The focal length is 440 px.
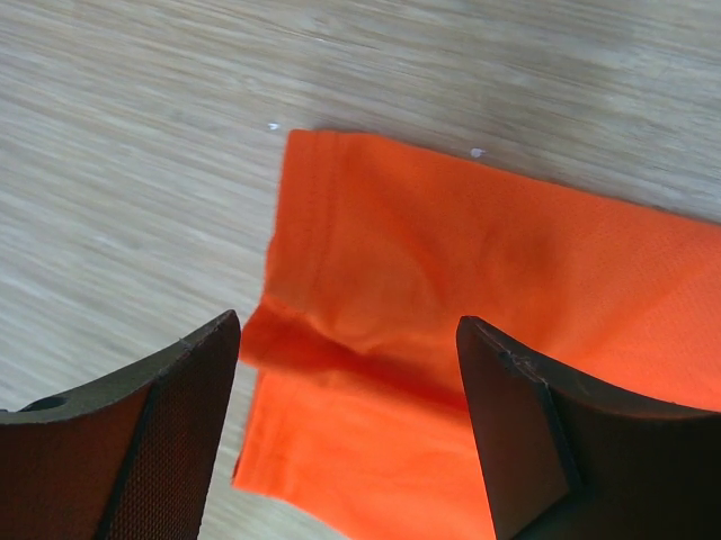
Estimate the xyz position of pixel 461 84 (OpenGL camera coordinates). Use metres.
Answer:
(0.035, 0.066, -0.154)

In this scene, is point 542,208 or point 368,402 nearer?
point 542,208

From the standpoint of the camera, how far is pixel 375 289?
0.591ft

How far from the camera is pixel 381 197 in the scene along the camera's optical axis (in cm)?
17.1

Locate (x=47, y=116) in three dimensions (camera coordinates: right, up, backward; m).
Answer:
(-0.154, 0.076, -0.214)

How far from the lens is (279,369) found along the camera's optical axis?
0.190m

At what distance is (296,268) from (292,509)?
14.8 cm

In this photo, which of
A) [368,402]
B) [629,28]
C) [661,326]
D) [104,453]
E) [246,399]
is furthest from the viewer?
[246,399]

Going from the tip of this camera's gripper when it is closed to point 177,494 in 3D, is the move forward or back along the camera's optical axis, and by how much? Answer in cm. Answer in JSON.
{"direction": "back", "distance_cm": 5.2}

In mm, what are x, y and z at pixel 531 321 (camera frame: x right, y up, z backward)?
(65, -19, -169)

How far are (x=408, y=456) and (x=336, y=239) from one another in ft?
0.358

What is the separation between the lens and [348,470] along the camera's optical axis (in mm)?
222

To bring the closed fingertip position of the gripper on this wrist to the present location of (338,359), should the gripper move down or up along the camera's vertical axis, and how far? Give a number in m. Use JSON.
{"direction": "down", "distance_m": 0.019}

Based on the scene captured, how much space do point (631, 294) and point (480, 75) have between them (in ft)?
0.309

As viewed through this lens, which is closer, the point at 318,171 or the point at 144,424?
the point at 144,424

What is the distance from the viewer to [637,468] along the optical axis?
5.7cm

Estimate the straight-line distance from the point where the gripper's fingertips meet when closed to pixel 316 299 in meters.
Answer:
0.041

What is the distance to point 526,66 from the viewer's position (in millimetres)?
146

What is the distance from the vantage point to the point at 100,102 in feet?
0.664

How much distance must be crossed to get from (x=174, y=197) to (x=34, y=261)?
11.1 centimetres

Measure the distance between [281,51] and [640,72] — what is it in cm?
12.5

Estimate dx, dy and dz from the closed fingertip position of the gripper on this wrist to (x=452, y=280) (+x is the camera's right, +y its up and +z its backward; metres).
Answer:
(0.039, 0.015, -0.023)

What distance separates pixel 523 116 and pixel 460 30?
0.118 feet

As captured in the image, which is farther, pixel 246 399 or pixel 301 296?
pixel 246 399

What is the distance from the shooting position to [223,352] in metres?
0.132

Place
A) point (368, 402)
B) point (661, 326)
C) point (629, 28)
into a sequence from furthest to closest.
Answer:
point (368, 402), point (661, 326), point (629, 28)

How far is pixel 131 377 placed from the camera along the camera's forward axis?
0.091 metres
